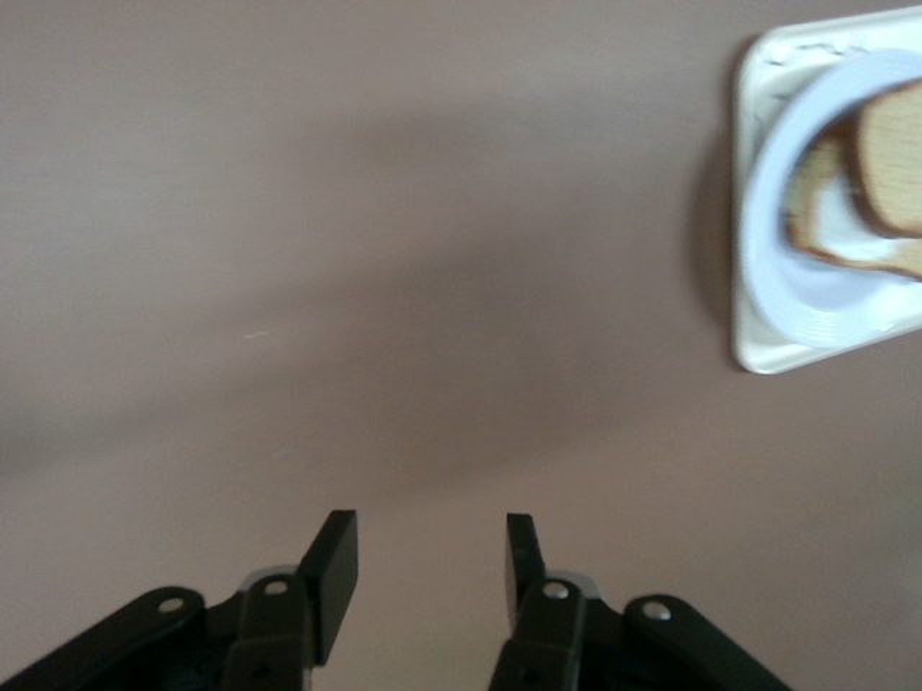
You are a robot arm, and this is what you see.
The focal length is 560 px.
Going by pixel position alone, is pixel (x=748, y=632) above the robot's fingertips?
no

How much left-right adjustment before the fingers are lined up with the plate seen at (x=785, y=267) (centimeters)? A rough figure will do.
28 to the right

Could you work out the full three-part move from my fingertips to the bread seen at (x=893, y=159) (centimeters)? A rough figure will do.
31 to the right, 18 up, 24 forward

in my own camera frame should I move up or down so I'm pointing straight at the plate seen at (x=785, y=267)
up

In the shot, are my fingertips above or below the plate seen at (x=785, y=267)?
below

